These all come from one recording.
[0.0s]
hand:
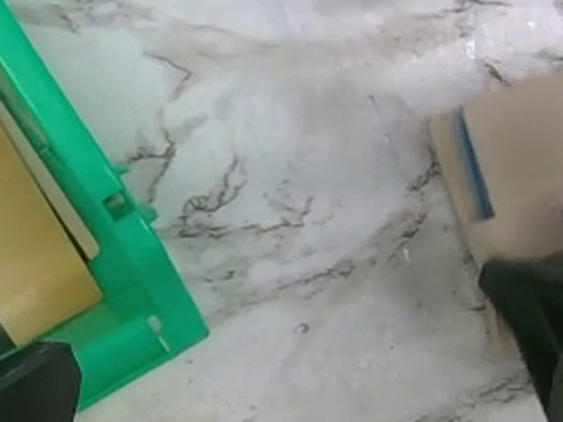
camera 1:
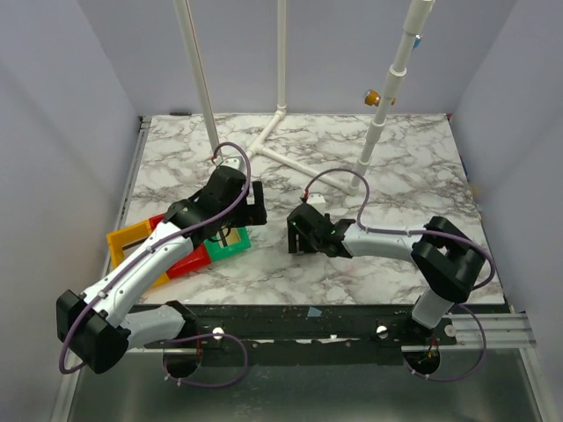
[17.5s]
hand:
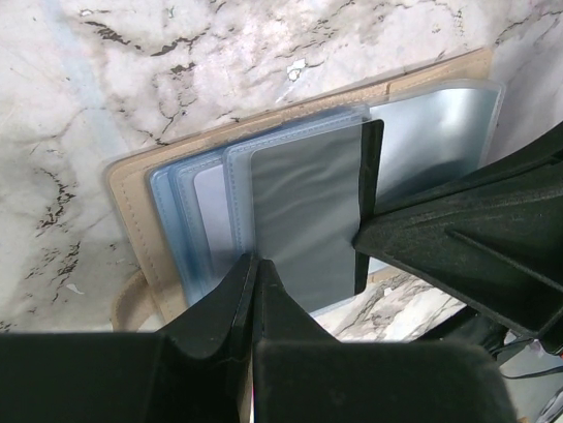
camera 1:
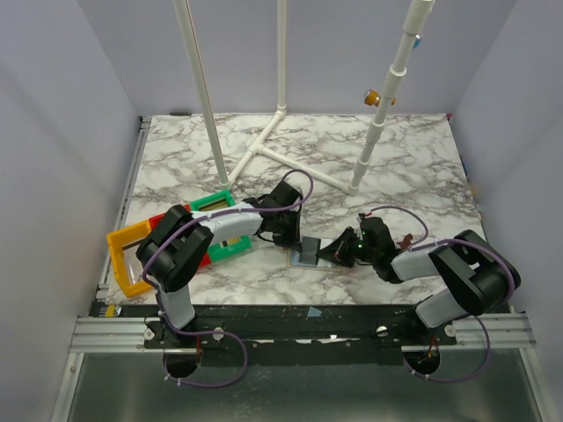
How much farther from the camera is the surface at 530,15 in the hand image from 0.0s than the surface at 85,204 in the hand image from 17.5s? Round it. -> 0.21 m
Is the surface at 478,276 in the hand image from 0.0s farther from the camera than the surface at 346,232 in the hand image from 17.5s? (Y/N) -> Y
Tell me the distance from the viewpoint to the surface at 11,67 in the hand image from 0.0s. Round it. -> approximately 0.22 m
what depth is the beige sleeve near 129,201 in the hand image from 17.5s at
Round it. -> approximately 0.12 m
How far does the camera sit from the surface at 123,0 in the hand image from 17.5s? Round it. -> approximately 0.10 m
